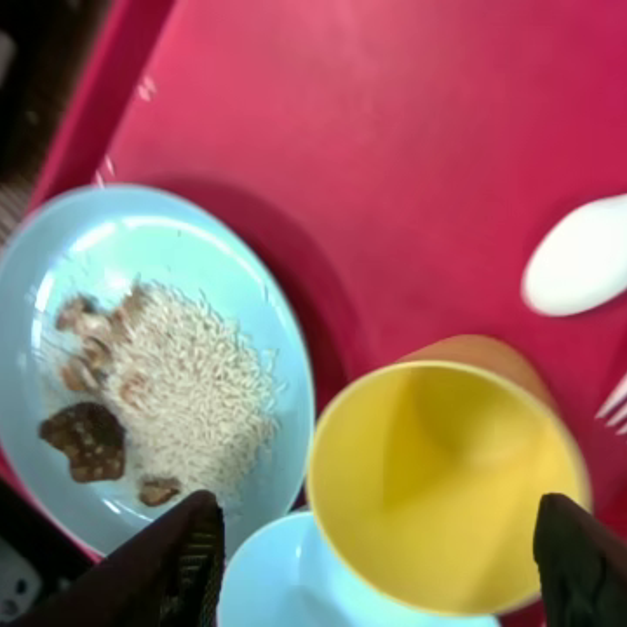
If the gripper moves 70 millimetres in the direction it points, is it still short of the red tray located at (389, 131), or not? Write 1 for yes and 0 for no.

1

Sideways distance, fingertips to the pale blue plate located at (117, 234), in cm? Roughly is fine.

That's 13 centimetres left.

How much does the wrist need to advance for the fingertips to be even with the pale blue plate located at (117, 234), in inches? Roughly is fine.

About 7 inches, forward only.

